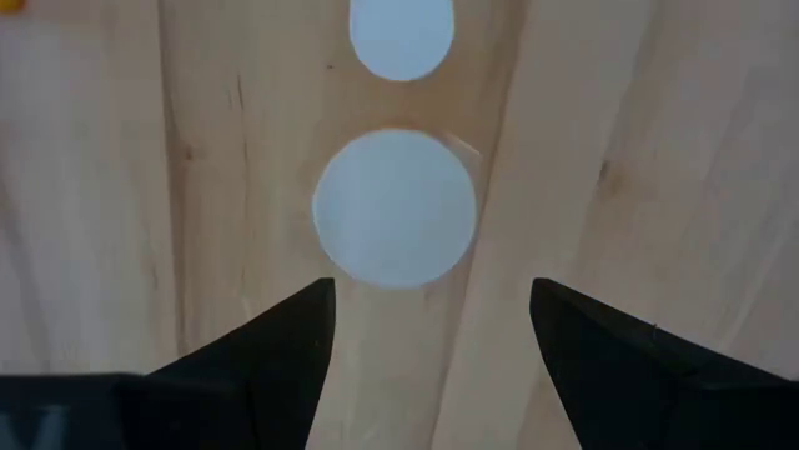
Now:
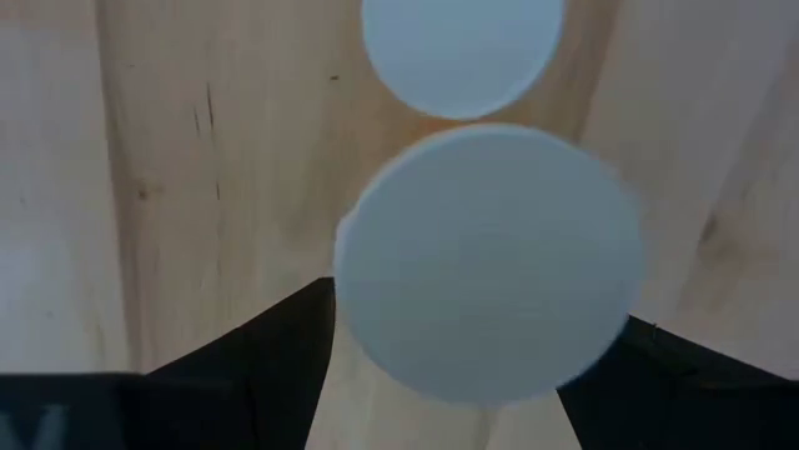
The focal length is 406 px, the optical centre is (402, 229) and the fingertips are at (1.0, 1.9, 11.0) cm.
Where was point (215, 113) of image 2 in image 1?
[244, 98]
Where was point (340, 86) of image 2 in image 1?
[335, 73]
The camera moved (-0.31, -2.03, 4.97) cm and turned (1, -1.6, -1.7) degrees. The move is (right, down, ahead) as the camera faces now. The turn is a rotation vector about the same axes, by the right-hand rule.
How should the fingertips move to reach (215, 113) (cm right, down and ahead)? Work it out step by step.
Same point in image 1: (244, 98)
Lens distortion: small
With the camera's turn undone = (244, 98) rotated by (-1, 1.6, 1.7) degrees = (262, 103)
Shift in x = 262 - 215 = 47 px
Pixels from centre = 262 - 402 = -140 px
Depth = (focal length × move right - pixels from centre × move ahead) / shift = (406 × (-0.31) - (-140) × 4.97) / 47 = (-125.86 - (-695.8)) / 47 = 569.94 / 47 = 12.1 cm
Right of the camera = (x - centre x) × depth / focal length = (215 - 402) × 12.1 / 406 = -5.6 cm
Down from the camera = (y - centre y) × depth / focal length = (113 - 229) × 12.1 / 406 = -3.5 cm
From the fingertips = (right, down, depth) - fingertips = (-5.6, -3.5, 12.1) - (1.0, 1.9, 11.0) = (-6.6, -5.4, 1.1) cm
Between the fingers? no
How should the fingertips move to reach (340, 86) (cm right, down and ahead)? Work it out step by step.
Same point in image 1: (335, 73)
Lens distortion: small
With the camera's turn undone = (335, 73) rotated by (-1, 1.6, 1.7) degrees = (351, 80)
Shift in x = 351 - 340 = 11 px
Pixels from centre = 351 - 402 = -51 px
Depth = (focal length × move right - pixels from centre × move ahead) / shift = (406 × (-0.31) - (-51) × 4.97) / 11 = (-125.86 - (-253.47)) / 11 = 127.61 / 11 = 11.6 cm
Right of the camera = (x - centre x) × depth / focal length = (340 - 402) × 11.6 / 406 = -1.8 cm
Down from the camera = (y - centre y) × depth / focal length = (86 - 229) × 11.6 / 406 = -4.1 cm
From the fingertips = (right, down, depth) - fingertips = (-1.8, -4.1, 11.6) - (1.0, 1.9, 11.0) = (-2.8, -6.0, 0.6) cm
Between the fingers? no
